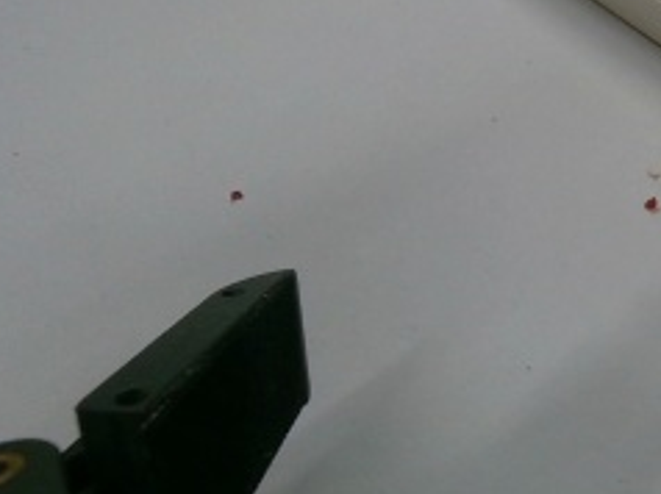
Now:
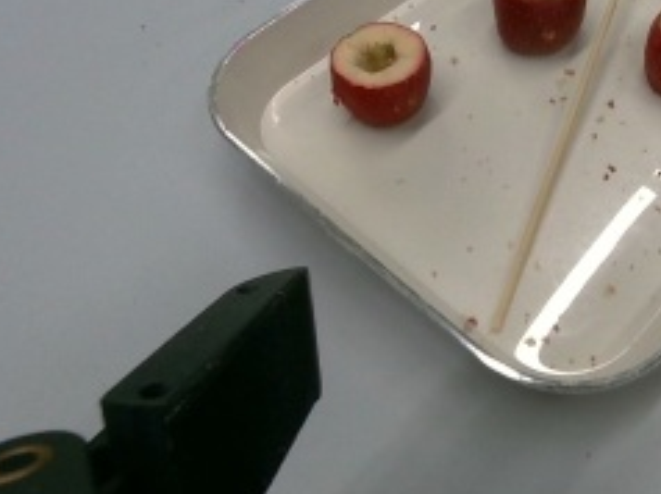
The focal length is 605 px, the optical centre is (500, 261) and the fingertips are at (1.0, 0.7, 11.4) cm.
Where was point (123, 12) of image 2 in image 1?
out of view
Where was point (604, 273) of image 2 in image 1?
out of view
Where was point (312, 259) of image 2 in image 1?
[564, 21]
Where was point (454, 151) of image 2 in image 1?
out of view
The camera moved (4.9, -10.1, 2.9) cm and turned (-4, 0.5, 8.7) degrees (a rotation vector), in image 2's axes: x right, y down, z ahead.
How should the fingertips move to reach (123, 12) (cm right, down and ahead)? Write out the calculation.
In image 1: out of view, so can't triangulate
Estimated depth ≈ 21.1 cm
Right of the camera ≈ -13.3 cm
Down from the camera ≈ -8.8 cm
Offset = (right, down, depth) − fingertips = (-13.3, -8.8, 21.1) − (1.0, 0.7, 11.4) = (-14.3, -9.5, 9.7) cm
Would closing now pinch that exact spot? no
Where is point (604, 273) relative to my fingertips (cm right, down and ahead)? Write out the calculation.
In image 1: out of view, so can't triangulate
Estimated depth ≈ 15.6 cm
Right of the camera = (x − centre x) × depth / focal length = (604 − 500) × 15.6 / 605 = 2.7 cm
Down from the camera = (y − centre y) × depth / focal length = (273 − 261) × 15.6 / 605 = 0.3 cm
Offset = (right, down, depth) − fingertips = (2.7, 0.3, 15.6) − (1.0, 0.7, 11.4) = (1.7, -0.4, 4.2) cm
Would closing now pinch that exact spot? no
